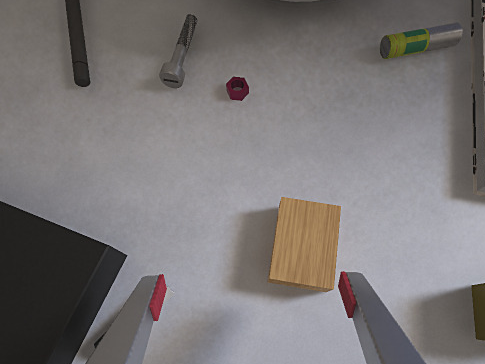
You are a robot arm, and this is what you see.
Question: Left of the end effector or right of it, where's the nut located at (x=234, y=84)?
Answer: Pretty sure it's left.

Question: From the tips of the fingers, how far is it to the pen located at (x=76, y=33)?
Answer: The pen located at (x=76, y=33) is 20.7 centimeters away.

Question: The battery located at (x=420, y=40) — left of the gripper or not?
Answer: No

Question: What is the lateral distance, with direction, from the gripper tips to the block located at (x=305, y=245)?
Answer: Should be 2.8 centimeters to the right.

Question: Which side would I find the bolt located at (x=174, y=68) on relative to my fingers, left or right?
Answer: Left!

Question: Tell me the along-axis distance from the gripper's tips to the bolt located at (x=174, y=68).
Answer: Approximately 12.2 centimeters.

